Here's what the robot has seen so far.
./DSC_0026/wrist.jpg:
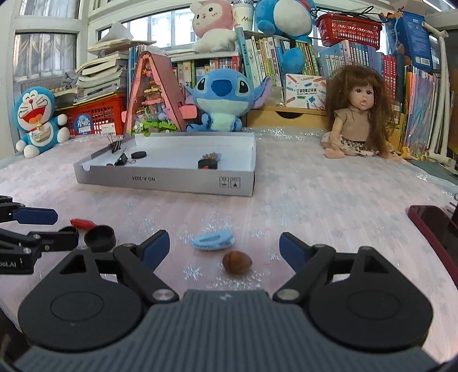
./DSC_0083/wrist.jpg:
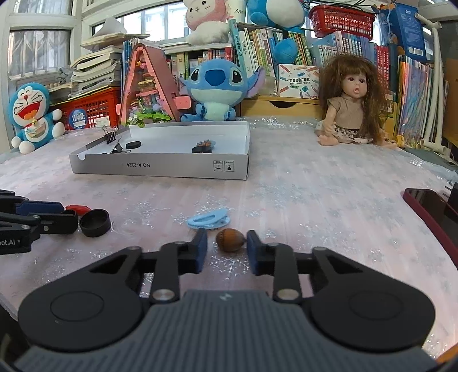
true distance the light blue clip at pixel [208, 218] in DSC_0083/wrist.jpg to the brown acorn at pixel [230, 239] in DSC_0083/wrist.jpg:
3.9 cm
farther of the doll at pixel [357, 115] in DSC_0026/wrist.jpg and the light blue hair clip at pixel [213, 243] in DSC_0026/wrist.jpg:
the doll
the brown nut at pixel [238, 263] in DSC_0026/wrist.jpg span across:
2.4 cm
